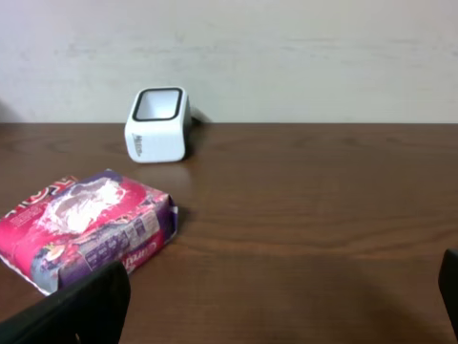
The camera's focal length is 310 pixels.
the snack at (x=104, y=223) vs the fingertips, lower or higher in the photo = higher
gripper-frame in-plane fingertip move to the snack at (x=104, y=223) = left 159 millimetres; down 89 millimetres
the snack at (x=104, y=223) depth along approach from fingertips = 163 millimetres
